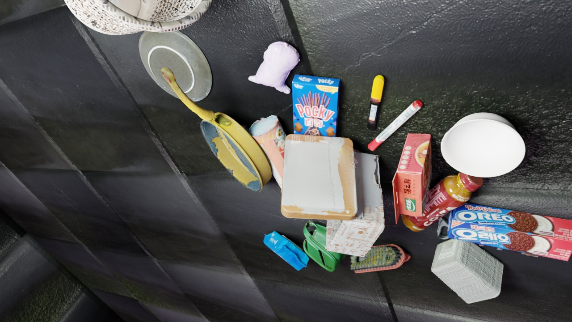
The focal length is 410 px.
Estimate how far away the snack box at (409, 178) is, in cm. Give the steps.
Edges: (416, 133), (407, 215)
Actual size ≈ 14.8 cm
Size in pixels = √((416 - 407)² + (215 - 133)²) = 82 px
Depth = focal length · actual size / size in pixels = 410 · 14.8 / 82 = 74.0 cm
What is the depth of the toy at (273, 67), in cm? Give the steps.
Edges: (284, 41), (268, 86)
Actual size ≈ 8.6 cm
Size in pixels = √((284 - 268)² + (86 - 41)²) = 48 px
Depth = focal length · actual size / size in pixels = 410 · 8.6 / 48 = 73.5 cm
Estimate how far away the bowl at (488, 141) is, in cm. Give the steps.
Edges: (440, 146), (525, 146)
Actual size ≈ 13.6 cm
Size in pixels = 525 - 440 = 85 px
Depth = focal length · actual size / size in pixels = 410 · 13.6 / 85 = 65.6 cm
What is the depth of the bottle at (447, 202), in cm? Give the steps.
Edges: (409, 228), (472, 176)
Actual size ≈ 15.6 cm
Size in pixels = √((472 - 409)² + (228 - 176)²) = 82 px
Depth = focal length · actual size / size in pixels = 410 · 15.6 / 82 = 78.0 cm
